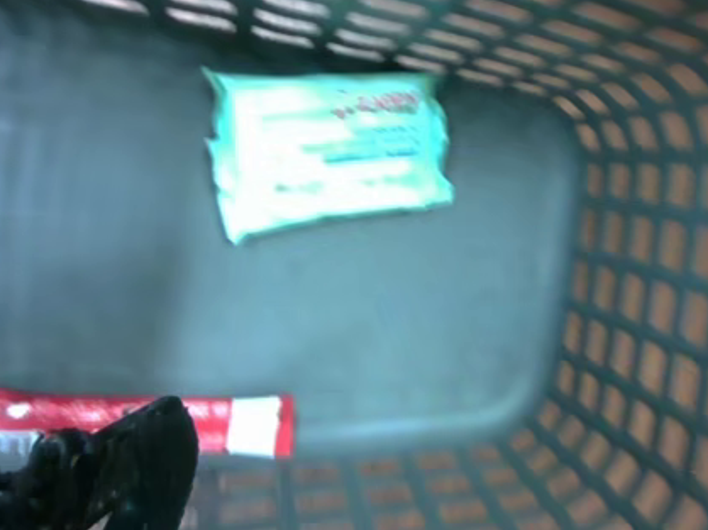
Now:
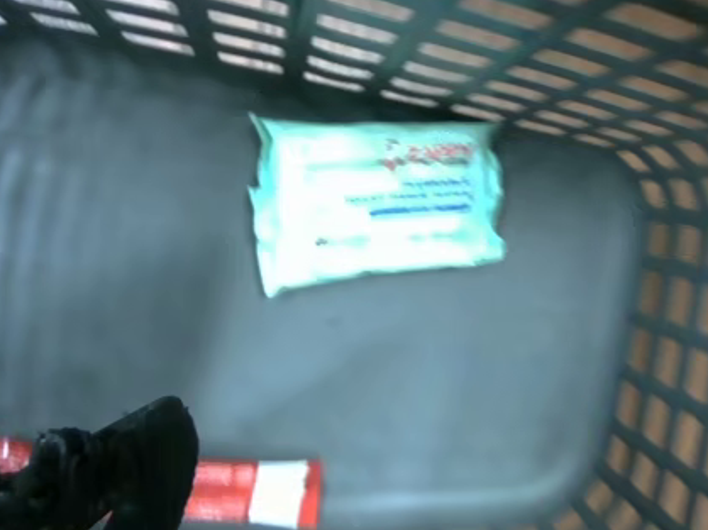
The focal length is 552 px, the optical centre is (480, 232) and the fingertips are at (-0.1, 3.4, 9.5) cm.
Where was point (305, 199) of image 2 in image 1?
[262, 148]
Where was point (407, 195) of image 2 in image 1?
[358, 142]
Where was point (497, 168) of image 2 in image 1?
[441, 116]
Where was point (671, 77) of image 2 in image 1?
[587, 19]
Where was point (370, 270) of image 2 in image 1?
[327, 214]
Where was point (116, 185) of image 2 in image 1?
[74, 139]
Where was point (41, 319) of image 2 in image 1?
[10, 270]
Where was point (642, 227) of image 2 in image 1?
[580, 169]
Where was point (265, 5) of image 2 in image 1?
out of view
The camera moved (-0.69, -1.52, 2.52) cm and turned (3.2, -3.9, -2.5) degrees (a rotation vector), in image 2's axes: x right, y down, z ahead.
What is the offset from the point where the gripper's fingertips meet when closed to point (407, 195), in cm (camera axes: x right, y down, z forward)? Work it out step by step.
Same point in image 1: (358, 142)
Lens distortion: small
Without the rotation = (358, 142) rotated by (-3.2, 3.9, 2.5) degrees = (401, 170)
Shift in y = 170 - 195 = -25 px
Pixels from centre = 170 - 232 = -62 px
Depth = (focal length × move down - pixels from centre × move ahead) / shift = (552 × (-1.52) - (-62) × 2.52) / (-25) = (-839.04 - (-156.24)) / (-25) = -682.8 / (-25) = 27.3 cm
Right of the camera = (x - centre x) × depth / focal length = (407 - 480) × 27.3 / 552 = -3.6 cm
Down from the camera = (y - centre y) × depth / focal length = (195 - 232) × 27.3 / 552 = -1.8 cm
Offset = (right, down, depth) - fingertips = (-3.6, -1.8, 27.3) - (-0.1, 3.4, 9.5) = (-3.5, -5.2, 17.8) cm
Between the fingers? no
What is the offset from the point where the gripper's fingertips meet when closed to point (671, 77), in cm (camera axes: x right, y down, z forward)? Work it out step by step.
Same point in image 1: (587, 19)
Lens distortion: small
Without the rotation = (587, 19) rotated by (-3.2, 3.9, 2.5) degrees = (633, 56)
Shift in x = 633 - 671 = -38 px
Pixels from centre = 633 - 480 = 153 px
Depth = (focal length × move right - pixels from centre × move ahead) / shift = (552 × (-0.69) - 153 × 2.52) / (-38) = (-380.88 - 385.56) / (-38) = -766.44 / (-38) = 20.2 cm
Right of the camera = (x - centre x) × depth / focal length = (671 - 480) × 20.2 / 552 = 7.0 cm
Down from the camera = (y - centre y) × depth / focal length = (77 - 232) × 20.2 / 552 = -5.7 cm
Offset = (right, down, depth) - fingertips = (7.0, -5.7, 20.2) - (-0.1, 3.4, 9.5) = (7.1, -9.1, 10.7) cm
Between the fingers? no
